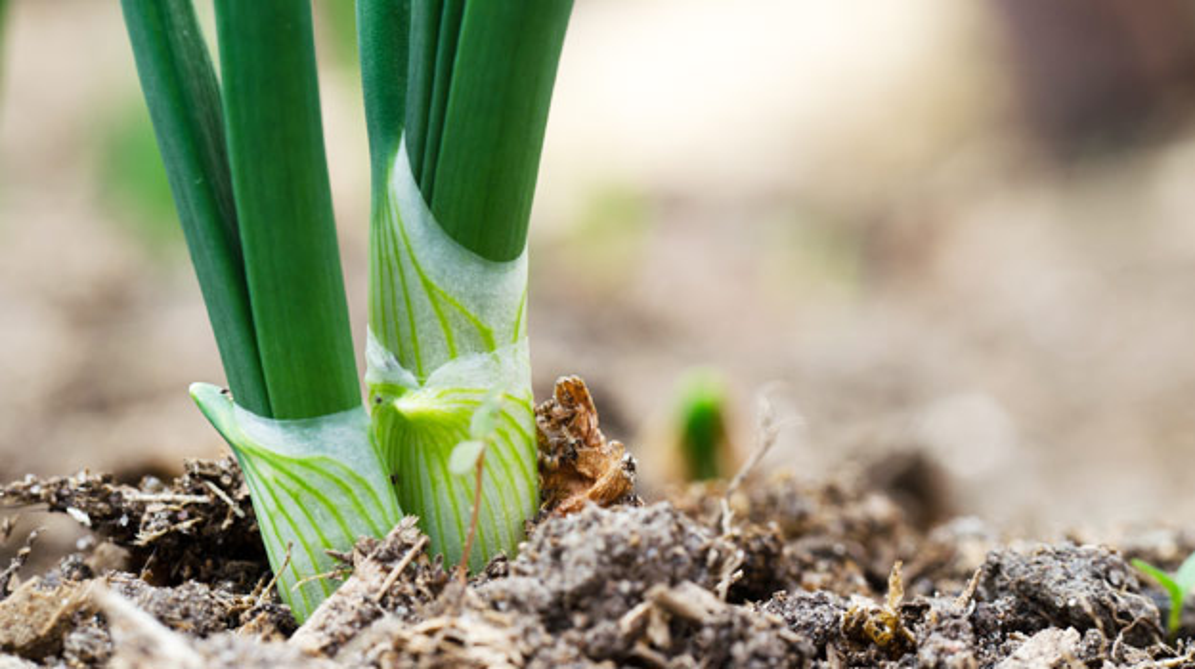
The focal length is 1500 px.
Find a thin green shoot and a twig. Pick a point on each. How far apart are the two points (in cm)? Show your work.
Thin green shoot: pixel (477, 465), depth: about 13.0 cm
Twig: pixel (760, 452), depth: about 16.5 cm
Offset in the image plane: about 2.8 cm
Depth offset = 16.5 - 13.0 = 3.5 cm
Straight-line distance = sqrt(offset in the image plane^2 + depth offset^2) = sqrt(2.8^2 + 3.5^2) = 4.5 cm
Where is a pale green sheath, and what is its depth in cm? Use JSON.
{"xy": [450, 373], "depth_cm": 13.4}
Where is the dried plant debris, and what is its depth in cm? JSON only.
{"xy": [375, 589], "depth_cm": 13.0}
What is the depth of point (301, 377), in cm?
12.9
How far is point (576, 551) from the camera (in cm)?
12.5
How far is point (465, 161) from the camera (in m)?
0.127
